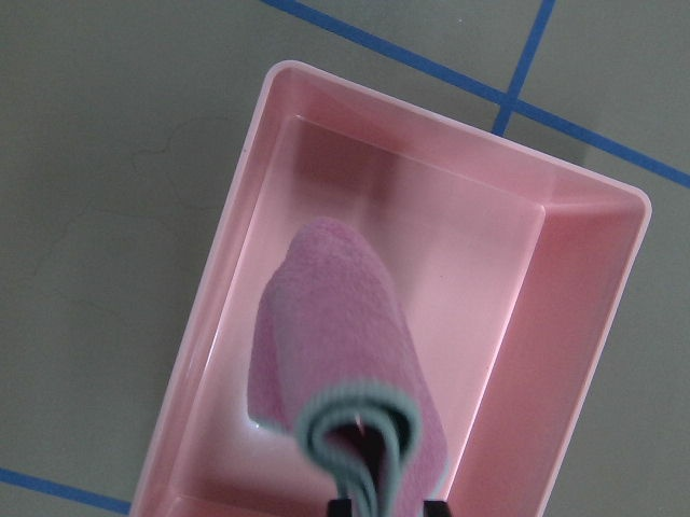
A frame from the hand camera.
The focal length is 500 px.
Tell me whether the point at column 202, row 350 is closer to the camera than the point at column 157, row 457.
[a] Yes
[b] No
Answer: [b] No
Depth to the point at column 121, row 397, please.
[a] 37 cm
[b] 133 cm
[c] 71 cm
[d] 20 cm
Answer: [a] 37 cm
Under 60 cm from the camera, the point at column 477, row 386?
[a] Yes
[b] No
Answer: [a] Yes
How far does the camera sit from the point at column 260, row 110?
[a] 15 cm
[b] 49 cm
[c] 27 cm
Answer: [c] 27 cm
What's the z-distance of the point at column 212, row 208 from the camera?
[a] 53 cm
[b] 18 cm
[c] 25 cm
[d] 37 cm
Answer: [d] 37 cm
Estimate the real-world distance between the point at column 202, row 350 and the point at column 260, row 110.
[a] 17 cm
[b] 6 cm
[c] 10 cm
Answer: [a] 17 cm
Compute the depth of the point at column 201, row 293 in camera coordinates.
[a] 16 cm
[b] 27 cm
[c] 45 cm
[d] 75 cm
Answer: [b] 27 cm
